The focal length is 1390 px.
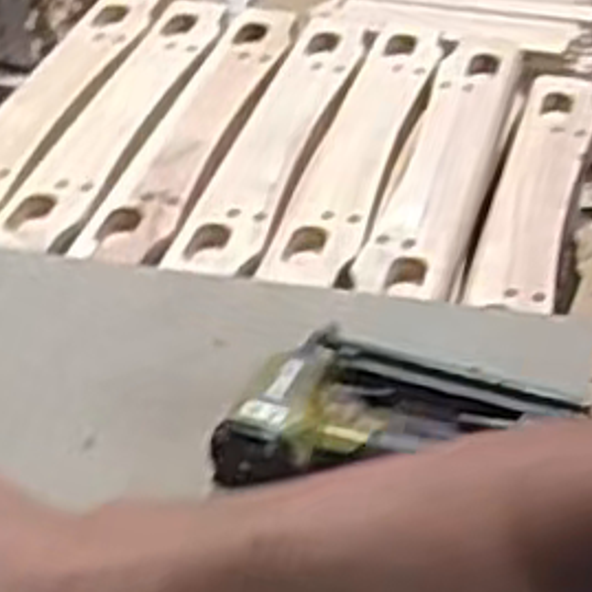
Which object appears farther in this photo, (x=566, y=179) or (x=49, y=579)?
(x=566, y=179)

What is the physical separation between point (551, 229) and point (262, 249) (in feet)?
0.830

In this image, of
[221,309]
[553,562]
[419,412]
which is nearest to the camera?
[553,562]

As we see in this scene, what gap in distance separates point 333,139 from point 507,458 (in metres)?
0.739

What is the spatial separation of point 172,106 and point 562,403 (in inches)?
21.75

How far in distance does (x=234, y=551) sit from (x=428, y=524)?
6.7cm

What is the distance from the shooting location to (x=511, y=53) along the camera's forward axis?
138.9 cm

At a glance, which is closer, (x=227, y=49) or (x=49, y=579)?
(x=49, y=579)

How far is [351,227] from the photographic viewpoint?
109.9 cm

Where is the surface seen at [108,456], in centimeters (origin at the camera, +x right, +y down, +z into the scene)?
(-11.1, 9.6, 82.9)

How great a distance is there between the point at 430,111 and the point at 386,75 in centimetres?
7.6

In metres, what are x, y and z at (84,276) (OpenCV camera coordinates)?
(-0.143, -0.013, 0.951)

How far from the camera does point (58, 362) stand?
87.2 centimetres

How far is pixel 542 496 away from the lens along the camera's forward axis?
475 millimetres

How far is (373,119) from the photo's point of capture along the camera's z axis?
48.49 inches

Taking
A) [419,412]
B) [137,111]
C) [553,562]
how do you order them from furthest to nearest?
[137,111]
[419,412]
[553,562]

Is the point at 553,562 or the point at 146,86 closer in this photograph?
the point at 553,562

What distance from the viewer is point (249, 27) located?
4.586 ft

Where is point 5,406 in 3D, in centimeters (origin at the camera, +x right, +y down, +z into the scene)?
(-17.5, 6.6, 84.4)

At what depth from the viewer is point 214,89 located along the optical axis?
1.288 m

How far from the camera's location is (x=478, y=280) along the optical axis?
1069mm

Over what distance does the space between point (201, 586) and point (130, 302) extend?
1.536 feet

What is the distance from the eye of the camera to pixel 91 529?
0.504 metres
